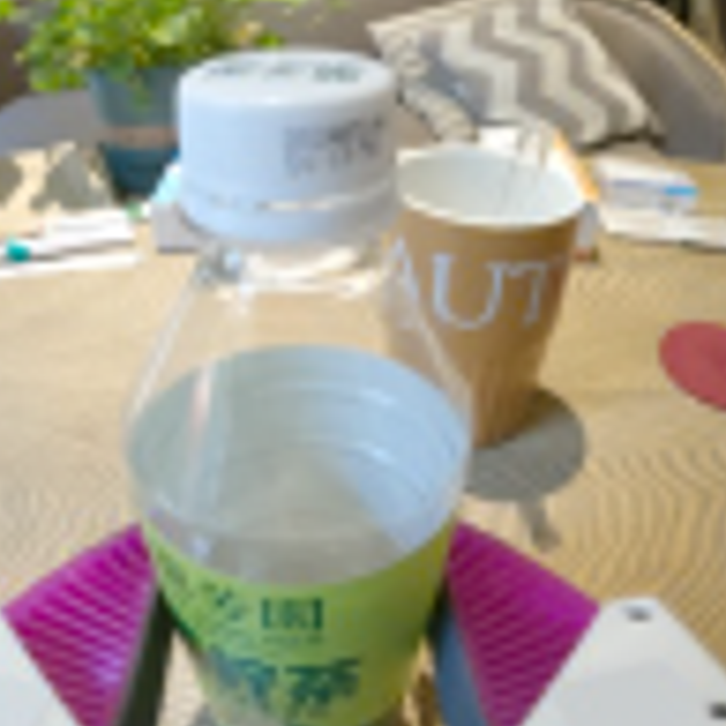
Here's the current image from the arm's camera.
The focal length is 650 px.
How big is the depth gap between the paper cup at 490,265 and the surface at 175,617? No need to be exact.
0.14 m

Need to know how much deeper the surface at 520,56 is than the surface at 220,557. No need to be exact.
1.11 m

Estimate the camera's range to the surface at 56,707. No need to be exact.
0.07 m

